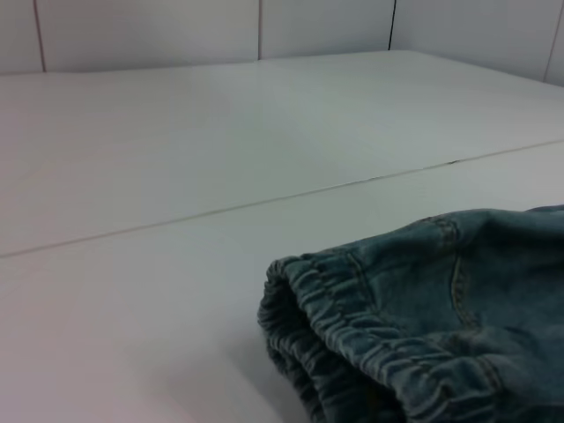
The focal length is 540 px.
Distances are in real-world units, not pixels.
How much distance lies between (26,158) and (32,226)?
15.1 cm

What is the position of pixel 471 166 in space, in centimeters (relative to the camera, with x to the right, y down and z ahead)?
(20.6, -4.9, 57.0)

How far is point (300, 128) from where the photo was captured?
2.170 ft

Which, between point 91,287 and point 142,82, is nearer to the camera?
point 91,287

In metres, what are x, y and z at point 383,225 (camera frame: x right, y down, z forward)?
(0.088, 0.009, 0.438)

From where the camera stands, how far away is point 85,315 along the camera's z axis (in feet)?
1.04

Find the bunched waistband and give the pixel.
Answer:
(352, 345)

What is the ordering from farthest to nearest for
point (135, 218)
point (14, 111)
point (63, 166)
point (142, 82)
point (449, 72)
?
1. point (449, 72)
2. point (142, 82)
3. point (14, 111)
4. point (63, 166)
5. point (135, 218)

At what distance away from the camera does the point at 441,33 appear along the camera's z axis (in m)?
1.19

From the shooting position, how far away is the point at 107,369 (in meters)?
0.28

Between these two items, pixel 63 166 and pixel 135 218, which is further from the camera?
pixel 63 166

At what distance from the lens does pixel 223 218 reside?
0.43 meters

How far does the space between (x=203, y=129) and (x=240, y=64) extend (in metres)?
0.41

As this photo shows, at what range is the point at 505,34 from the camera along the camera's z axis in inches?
42.22

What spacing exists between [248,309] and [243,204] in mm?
146

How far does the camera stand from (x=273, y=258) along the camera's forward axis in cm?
38.2

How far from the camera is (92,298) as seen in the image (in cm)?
33.2

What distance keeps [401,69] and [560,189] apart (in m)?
0.56
